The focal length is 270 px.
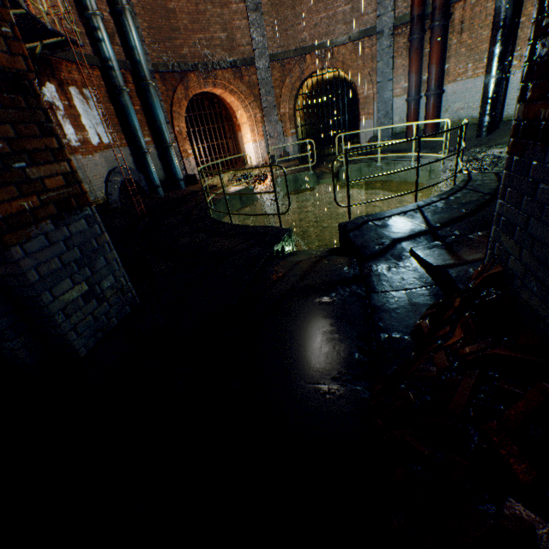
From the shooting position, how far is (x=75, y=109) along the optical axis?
833 cm

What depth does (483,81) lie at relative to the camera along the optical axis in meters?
9.95

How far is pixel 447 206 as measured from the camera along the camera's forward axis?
5105 mm

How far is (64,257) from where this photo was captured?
2240mm

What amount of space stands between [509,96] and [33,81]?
1310 centimetres

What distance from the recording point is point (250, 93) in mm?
13336

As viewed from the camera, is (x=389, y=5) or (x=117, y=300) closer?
(x=117, y=300)

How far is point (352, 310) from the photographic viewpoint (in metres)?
3.18

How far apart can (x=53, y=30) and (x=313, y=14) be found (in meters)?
10.7

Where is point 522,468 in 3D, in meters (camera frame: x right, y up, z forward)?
(1.03, -0.81, 1.14)

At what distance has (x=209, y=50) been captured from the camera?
39.6ft

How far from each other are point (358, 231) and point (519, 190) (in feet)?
10.9

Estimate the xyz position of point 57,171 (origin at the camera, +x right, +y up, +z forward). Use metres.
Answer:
(-1.77, 0.84, 2.23)

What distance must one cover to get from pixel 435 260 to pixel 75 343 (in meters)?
3.67

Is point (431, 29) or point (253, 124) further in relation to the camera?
point (253, 124)

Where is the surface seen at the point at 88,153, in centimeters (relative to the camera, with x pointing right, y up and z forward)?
(-586, 383, 866)

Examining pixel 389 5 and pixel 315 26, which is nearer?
pixel 389 5

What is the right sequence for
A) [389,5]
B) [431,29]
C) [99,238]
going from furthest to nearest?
[389,5] → [431,29] → [99,238]

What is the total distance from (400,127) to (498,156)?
18.6 ft

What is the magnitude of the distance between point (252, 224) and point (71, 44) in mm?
7558

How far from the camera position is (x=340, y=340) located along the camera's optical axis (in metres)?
2.79

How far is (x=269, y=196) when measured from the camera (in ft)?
40.4

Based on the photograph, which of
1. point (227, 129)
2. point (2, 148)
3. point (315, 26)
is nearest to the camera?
point (2, 148)
